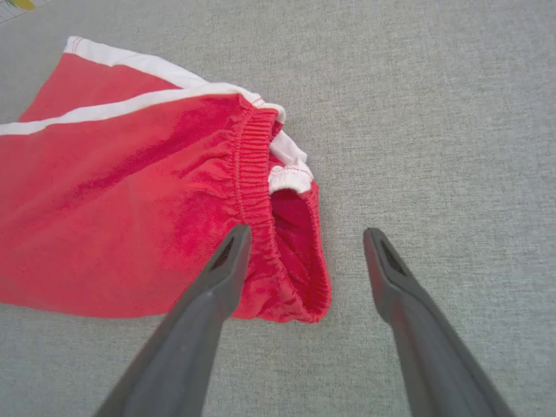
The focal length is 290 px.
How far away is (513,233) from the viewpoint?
0.429ft

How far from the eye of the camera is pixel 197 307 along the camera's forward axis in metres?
0.073

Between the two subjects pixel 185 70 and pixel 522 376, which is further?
pixel 185 70

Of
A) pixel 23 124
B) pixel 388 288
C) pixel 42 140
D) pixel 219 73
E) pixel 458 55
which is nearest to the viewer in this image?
pixel 388 288

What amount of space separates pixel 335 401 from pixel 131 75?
261 mm

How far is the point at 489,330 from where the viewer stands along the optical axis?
12.6 centimetres

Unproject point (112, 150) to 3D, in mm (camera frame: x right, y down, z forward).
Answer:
(-111, -39, 198)

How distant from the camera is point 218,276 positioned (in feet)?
0.272

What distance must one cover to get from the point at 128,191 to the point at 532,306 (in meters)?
0.230

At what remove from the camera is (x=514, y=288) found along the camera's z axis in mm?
126

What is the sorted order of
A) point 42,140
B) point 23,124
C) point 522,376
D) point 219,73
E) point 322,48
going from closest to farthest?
point 522,376, point 322,48, point 219,73, point 42,140, point 23,124

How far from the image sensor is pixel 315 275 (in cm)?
14.5

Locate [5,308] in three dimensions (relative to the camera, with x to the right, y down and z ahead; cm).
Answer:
(-21.0, 7.8, 22.5)

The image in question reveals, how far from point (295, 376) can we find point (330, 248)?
7.0cm

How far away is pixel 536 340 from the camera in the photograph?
12.0 centimetres

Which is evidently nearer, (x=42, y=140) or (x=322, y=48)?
(x=322, y=48)

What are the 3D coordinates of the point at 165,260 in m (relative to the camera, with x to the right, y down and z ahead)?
(-0.065, 0.031, 0.172)

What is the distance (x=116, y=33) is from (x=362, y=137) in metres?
0.255

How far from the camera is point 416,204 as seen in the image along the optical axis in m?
0.146

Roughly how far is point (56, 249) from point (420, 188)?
23.7 centimetres

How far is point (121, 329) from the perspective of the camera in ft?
0.622

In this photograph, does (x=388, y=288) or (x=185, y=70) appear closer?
(x=388, y=288)

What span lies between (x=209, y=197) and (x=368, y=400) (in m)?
0.131
